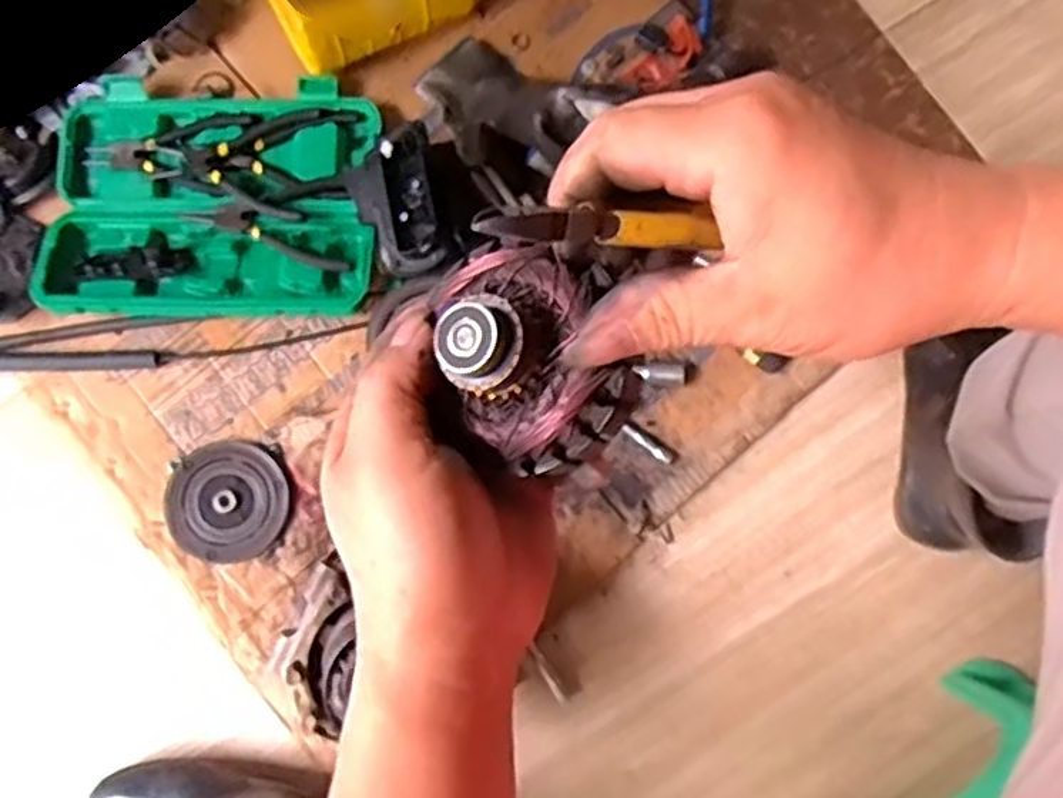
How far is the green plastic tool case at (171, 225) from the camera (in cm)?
81.4
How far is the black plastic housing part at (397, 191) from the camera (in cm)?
77.4
